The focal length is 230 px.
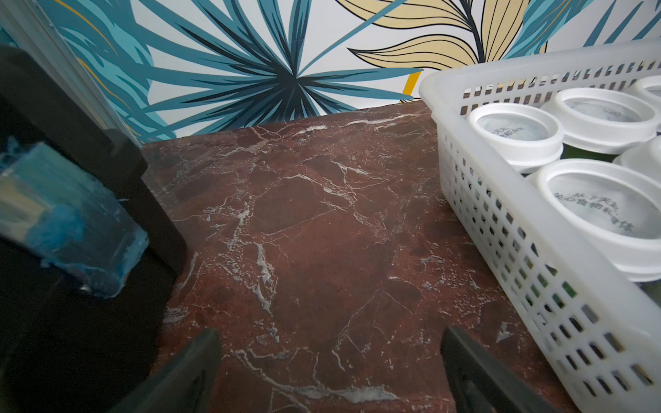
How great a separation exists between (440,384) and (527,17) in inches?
20.65

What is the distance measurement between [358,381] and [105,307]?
6.30 inches

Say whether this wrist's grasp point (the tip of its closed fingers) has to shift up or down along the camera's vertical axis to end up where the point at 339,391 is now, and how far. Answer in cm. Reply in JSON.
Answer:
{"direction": "down", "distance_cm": 6.3}

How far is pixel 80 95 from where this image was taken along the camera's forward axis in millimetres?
337

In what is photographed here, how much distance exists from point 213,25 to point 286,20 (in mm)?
104

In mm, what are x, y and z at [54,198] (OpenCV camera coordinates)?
(-132, -3, 111)

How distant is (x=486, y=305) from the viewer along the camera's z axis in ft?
0.580

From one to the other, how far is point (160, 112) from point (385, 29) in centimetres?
39.2

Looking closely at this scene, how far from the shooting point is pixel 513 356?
0.155 metres

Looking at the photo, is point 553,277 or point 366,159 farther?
point 366,159

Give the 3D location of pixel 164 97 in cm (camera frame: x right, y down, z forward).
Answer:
(-27.1, -16.5, 38.0)

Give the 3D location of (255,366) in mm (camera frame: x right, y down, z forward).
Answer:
(-53, 107, 164)

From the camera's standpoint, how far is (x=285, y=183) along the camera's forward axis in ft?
0.955

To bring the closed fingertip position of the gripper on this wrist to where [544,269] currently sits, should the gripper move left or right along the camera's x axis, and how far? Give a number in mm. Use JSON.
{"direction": "right", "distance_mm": 112}

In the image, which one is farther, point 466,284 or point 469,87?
point 469,87

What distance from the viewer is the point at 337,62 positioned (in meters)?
0.381

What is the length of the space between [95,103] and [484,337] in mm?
557

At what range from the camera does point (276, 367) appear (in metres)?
0.163

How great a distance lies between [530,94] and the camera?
221 millimetres

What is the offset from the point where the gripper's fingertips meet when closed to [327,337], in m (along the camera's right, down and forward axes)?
(-0.002, 0.042, 0.077)

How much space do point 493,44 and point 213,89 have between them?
18.97 inches

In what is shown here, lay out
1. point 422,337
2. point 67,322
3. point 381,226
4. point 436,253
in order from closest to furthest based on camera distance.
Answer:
point 67,322 → point 422,337 → point 436,253 → point 381,226

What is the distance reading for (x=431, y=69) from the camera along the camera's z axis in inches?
16.14

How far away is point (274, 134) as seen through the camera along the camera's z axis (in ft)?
1.224

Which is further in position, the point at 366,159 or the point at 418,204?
the point at 366,159

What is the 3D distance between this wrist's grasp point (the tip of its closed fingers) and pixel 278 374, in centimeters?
9.4

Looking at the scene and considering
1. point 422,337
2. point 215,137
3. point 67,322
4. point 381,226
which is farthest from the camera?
point 215,137
